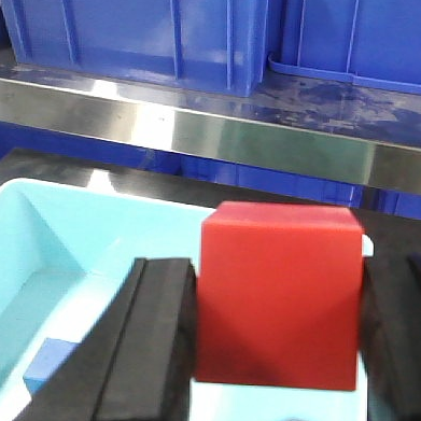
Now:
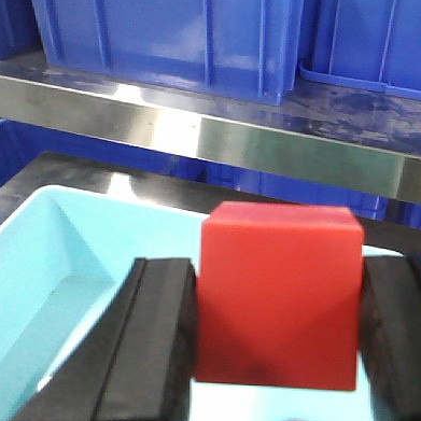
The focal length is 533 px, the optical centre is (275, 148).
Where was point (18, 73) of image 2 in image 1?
out of view
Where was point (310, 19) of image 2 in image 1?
[277, 12]
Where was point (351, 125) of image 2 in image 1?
[318, 114]
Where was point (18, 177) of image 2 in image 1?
out of view
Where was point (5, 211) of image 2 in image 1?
out of view
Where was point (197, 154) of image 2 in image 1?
[168, 147]
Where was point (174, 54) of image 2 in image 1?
[143, 48]
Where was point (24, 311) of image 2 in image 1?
out of view
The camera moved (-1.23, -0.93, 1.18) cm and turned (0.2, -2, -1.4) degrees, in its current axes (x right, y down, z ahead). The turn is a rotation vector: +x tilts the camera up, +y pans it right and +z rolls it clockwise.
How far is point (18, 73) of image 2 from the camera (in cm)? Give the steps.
In image 1: out of view, so can't triangulate
Depth ≈ 63.9 cm
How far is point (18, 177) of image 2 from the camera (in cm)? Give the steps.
In image 1: out of view, so can't triangulate
Depth ≈ 63.4 cm
